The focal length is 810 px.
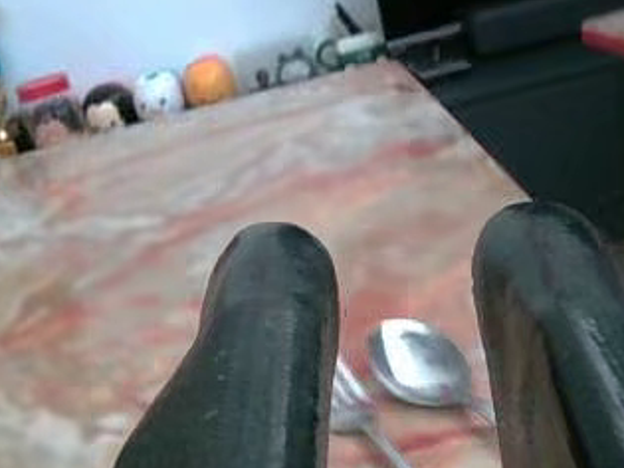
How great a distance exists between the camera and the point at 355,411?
1.191 ft

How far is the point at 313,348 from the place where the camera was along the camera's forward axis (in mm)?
76

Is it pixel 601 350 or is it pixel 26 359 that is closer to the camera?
pixel 601 350

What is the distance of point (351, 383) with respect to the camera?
1.260ft

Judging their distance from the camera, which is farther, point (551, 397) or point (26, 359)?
point (26, 359)

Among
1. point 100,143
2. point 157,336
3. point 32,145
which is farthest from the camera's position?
point 32,145

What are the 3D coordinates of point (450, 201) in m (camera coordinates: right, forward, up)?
(0.097, 0.557, 0.022)

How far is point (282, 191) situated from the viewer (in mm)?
658

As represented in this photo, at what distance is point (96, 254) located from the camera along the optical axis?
2.084ft

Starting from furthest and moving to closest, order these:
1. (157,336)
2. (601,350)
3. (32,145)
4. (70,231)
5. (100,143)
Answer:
(32,145), (100,143), (70,231), (157,336), (601,350)

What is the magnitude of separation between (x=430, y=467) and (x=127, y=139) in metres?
0.703

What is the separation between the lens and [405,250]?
0.505m

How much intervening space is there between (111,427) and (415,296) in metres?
0.175

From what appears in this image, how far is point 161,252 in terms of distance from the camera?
60.3 cm

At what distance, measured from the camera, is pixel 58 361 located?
489 millimetres

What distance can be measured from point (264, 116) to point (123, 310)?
409 millimetres

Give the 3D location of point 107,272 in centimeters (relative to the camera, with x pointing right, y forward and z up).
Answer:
(-15.0, 59.6, -2.9)

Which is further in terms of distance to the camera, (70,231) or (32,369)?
(70,231)

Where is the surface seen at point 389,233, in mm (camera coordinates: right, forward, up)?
(51, 535, 0)

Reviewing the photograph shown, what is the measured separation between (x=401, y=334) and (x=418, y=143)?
0.333 m

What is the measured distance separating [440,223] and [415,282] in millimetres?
77

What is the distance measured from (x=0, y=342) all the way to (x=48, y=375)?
75mm

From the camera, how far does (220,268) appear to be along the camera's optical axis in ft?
0.325
